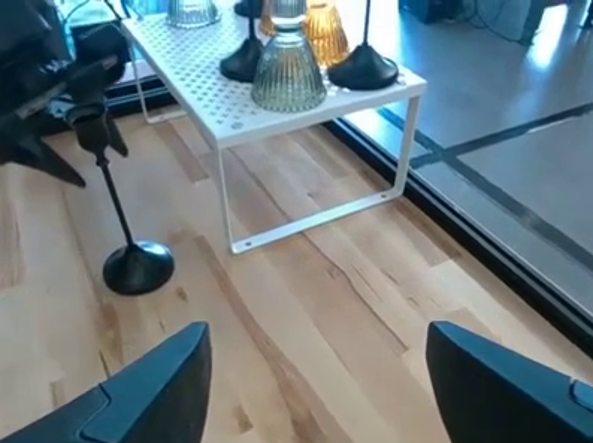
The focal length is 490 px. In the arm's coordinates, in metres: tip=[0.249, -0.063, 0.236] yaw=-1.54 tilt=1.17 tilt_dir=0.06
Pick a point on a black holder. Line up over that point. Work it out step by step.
Black holder: at (139, 266)
Spot straight below the gripper: below the image
Error right in the image ≈ -0.164 m
Error up in the image ≈ 0.268 m
Image right, in the arm's axes = (cos(yaw), sin(yaw)) = (cos(-1.54), sin(-1.54)) = (0.031, -1.000)
Image up, in the arm's axes = (-sin(yaw), cos(yaw)) = (1.000, 0.031)
Move = error right · image right + error up · image up = -0.164 · (0.031, -1.000) + 0.268 · (1.000, 0.031) = (0.263, 0.172) m
Target = tip + move = (0.249, -0.063) + (0.263, 0.172) = (0.512, 0.109) m
Distance to move = √(0.263² + 0.172²) = 0.314 m
Lined up to begin with (within 0.02 m)? 0.314 ≥ 0.02, so no
